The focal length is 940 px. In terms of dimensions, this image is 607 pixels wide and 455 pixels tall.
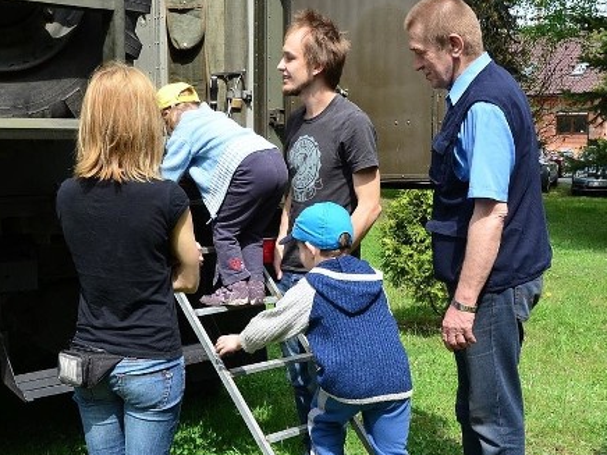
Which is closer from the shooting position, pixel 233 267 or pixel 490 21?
pixel 233 267

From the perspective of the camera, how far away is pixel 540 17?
30.5 meters

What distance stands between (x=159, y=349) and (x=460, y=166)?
4.63 feet

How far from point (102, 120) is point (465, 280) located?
149 centimetres

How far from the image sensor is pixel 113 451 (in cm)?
304

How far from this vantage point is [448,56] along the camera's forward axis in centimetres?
371

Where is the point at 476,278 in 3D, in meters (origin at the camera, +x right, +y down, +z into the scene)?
(0.65, 0.19, 3.54)

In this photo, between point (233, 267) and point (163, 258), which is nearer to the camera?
point (163, 258)

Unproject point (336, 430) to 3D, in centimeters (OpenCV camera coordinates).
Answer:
(13, 78, 357)

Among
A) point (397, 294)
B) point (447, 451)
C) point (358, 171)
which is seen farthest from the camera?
point (397, 294)

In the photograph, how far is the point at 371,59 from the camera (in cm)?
559

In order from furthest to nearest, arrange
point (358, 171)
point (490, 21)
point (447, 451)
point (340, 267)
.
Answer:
point (490, 21) > point (447, 451) > point (358, 171) > point (340, 267)

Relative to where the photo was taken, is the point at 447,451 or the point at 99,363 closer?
the point at 99,363

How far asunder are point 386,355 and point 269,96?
2.37 metres

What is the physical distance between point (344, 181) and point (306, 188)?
164 mm

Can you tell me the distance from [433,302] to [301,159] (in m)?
4.18

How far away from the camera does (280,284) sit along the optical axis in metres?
4.39

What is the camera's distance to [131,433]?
298 cm

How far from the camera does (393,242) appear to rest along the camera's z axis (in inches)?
327

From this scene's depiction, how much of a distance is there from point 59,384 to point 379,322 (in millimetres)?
1361

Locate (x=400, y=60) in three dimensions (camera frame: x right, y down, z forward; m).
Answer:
(0.56, -0.96, 5.51)

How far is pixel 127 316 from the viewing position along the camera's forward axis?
2.95m

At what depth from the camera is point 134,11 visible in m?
3.60
